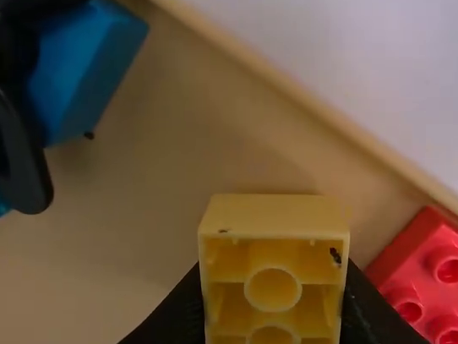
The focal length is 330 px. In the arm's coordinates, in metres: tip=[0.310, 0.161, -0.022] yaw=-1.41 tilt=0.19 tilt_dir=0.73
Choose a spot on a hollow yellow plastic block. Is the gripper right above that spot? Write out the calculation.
Hollow yellow plastic block: pixel (274, 217)
Where the gripper would land: (272, 274)
Error right in the image ≈ 0.002 m
Error up in the image ≈ 0.024 m
Image right, in the arm's axes = (cos(yaw), sin(yaw)) = (cos(-1.41), sin(-1.41)) = (0.160, -0.987)
Image up, in the arm's axes = (-sin(yaw), cos(yaw)) = (0.987, 0.160)
Move = error right * image right + error up * image up = 0.002 * (0.160, -0.987) + 0.024 * (0.987, 0.160) = (0.024, 0.002) m
Goal = tip + move = (0.310, 0.161) + (0.024, 0.002) = (0.334, 0.163) m
Distance to move = sqrt(0.024^2 + 0.002^2) = 0.024 m
Lined up (within 0.02 m)? 0.024 >= 0.02, so no
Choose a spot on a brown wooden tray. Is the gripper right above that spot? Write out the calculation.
Brown wooden tray: pixel (205, 135)
Where the gripper would land: (272, 274)
Error right in the image ≈ -0.018 m
Error up in the image ≈ 0.040 m
Image right, in the arm's axes = (cos(yaw), sin(yaw)) = (cos(-1.41), sin(-1.41)) = (0.160, -0.987)
Image up, in the arm's axes = (-sin(yaw), cos(yaw)) = (0.987, 0.160)
Move = error right * image right + error up * image up = -0.018 * (0.160, -0.987) + 0.040 * (0.987, 0.160) = (0.037, 0.024) m
Goal = tip + move = (0.310, 0.161) + (0.037, 0.024) = (0.347, 0.185) m
Distance to move = sqrt(0.037^2 + 0.024^2) = 0.044 m
Lined up (within 0.02 m)? 0.044 >= 0.02, so no
